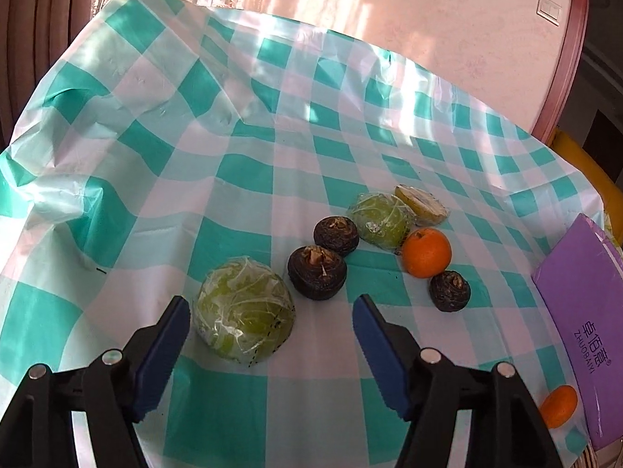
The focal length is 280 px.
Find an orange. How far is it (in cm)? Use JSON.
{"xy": [425, 251], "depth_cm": 19.9}
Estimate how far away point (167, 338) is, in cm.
8.7
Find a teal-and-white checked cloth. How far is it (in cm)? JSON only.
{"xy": [185, 139], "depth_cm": 30.2}
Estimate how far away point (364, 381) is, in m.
0.15
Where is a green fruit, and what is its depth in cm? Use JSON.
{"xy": [244, 307], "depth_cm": 13.7}
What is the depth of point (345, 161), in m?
0.36
